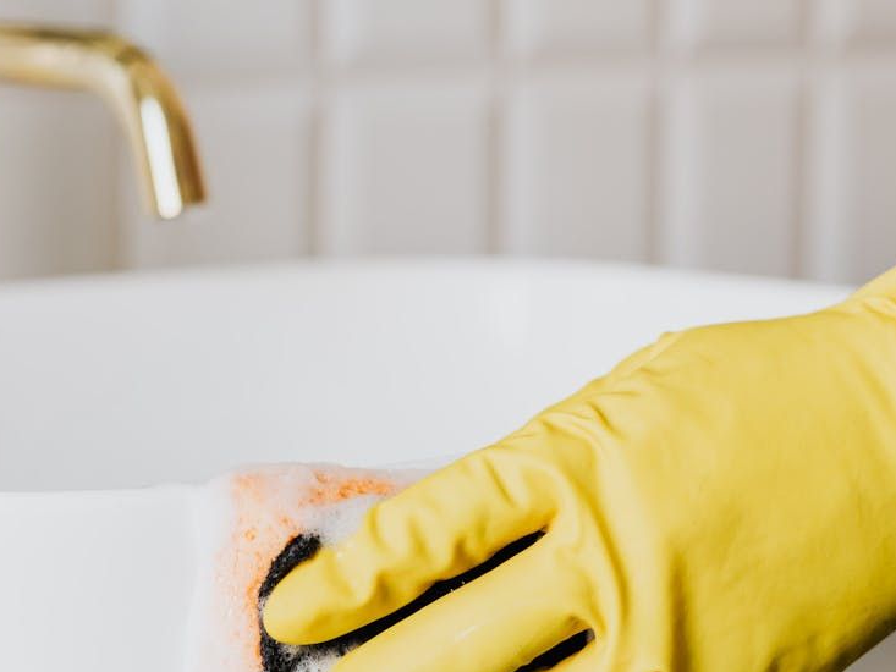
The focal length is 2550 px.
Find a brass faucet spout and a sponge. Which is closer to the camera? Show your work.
Brass faucet spout: at (66, 70), depth ≈ 106.2 cm
Sponge: at (258, 562), depth ≈ 63.6 cm
Compare the depths: 63.6 < 106.2
Closer: sponge
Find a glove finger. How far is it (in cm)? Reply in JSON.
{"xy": [408, 547], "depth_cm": 63.2}
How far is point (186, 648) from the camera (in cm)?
63.7
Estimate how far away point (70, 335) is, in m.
1.068
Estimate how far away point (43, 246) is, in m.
1.300
